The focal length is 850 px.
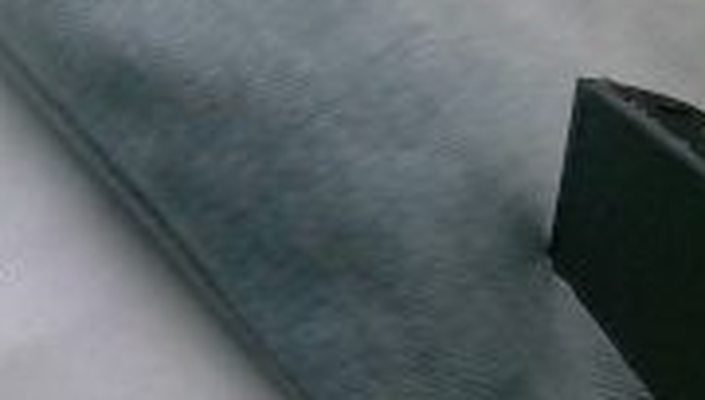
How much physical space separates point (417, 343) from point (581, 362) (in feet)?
0.064

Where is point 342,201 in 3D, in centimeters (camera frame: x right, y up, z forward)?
(-0.2, 0.0, 10.5)

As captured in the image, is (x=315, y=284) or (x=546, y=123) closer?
(x=315, y=284)

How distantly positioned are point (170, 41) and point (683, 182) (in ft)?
0.204

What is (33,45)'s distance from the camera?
11.1cm

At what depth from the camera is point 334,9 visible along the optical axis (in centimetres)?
12.8

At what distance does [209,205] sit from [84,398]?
0.097ft

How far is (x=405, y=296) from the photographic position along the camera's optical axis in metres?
0.103

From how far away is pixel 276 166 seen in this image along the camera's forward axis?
0.105 meters

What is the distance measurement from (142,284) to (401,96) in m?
0.044

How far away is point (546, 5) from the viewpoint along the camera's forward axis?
0.168 metres

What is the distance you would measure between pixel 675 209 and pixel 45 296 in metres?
0.075

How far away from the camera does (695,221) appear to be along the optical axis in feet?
0.270

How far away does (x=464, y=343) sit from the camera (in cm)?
10.3

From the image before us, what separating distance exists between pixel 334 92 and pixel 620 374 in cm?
4.8

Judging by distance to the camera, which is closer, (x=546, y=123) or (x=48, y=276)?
(x=48, y=276)

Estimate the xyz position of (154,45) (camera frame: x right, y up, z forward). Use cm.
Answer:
(-2.6, 2.0, 10.8)

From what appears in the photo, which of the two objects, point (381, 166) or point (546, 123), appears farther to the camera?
point (546, 123)

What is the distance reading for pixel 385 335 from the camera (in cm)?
10.1

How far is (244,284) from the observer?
0.106m

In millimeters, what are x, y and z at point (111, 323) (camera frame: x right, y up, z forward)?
(-32, -17, 112)
